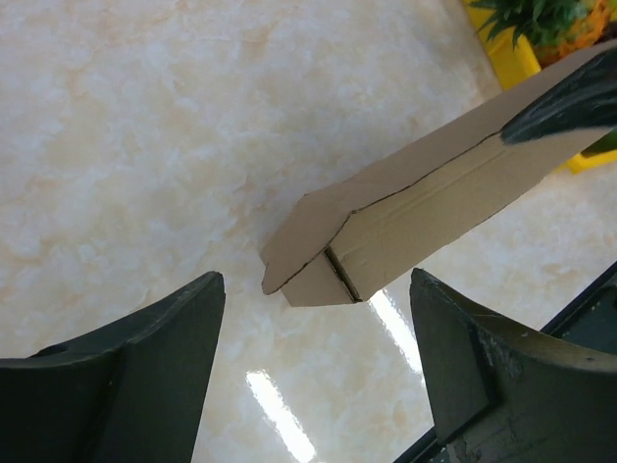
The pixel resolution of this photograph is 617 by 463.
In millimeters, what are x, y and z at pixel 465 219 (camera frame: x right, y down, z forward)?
(92, -7, 223)

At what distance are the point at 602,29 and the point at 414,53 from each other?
0.714 feet

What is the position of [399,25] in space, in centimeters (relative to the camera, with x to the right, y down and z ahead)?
(11.8, -26.5, 48.8)

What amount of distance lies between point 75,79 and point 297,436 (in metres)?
0.411

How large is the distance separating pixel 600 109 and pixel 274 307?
29.8 centimetres

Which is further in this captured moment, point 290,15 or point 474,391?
point 290,15

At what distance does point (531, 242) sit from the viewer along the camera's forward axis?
0.450 metres

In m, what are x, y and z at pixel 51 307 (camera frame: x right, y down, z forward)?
(-0.224, 0.066, 0.334)

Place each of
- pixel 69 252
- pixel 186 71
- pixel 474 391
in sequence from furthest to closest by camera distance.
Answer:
pixel 186 71
pixel 69 252
pixel 474 391

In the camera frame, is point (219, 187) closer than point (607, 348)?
Yes

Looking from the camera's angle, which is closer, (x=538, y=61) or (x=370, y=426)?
(x=370, y=426)

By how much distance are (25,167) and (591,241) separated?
24.81 inches

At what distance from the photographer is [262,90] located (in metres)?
0.426

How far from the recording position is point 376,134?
0.442m

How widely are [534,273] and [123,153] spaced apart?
0.468m

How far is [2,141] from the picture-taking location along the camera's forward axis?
35.9cm

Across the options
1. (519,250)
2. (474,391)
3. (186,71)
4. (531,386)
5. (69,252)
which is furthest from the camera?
(519,250)

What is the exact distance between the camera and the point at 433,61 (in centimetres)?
48.6

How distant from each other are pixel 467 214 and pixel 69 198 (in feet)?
1.134

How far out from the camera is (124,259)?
0.355 metres

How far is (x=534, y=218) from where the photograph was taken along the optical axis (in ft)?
1.506

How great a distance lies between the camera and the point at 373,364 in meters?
0.378

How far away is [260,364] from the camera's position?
0.357m
